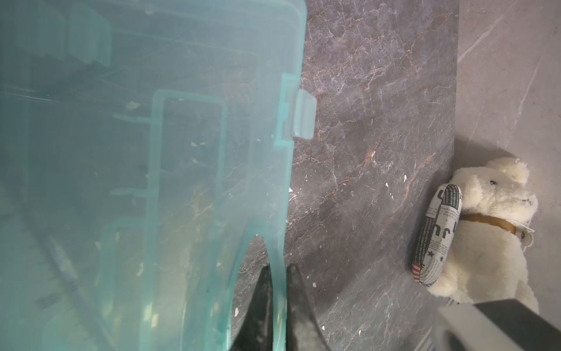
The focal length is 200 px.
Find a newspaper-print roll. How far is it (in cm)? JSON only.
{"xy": [445, 207], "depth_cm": 30.5}
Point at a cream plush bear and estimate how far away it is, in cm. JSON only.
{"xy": [486, 269], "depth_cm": 29.6}
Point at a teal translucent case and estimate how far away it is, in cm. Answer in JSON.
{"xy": [156, 106], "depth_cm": 11.1}
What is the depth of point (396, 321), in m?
0.316
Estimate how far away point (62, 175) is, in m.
0.095
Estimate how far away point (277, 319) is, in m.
0.076
